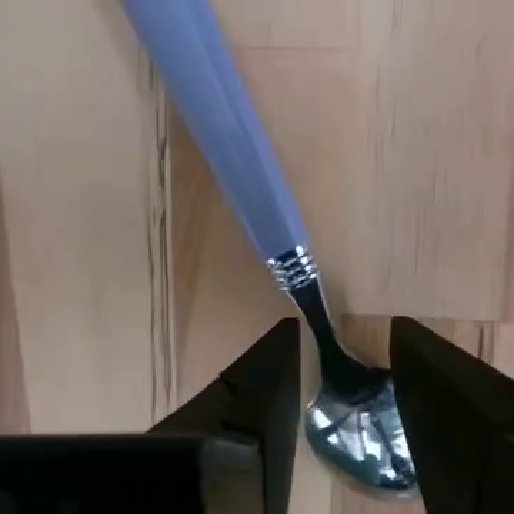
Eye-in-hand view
Question: If the light-blue handle at pixel column 176, row 26 is the target, which direction of camera turn would correct the aim, left or right?
Answer: left

Question: Of the left or right border of the picture, which does the light-blue handle at pixel column 176, row 26 sit away from?
Answer: right

Question: On which side should I place a label so it stays clear of the spoon at pixel column 354, row 426, left or right?
Answer: left

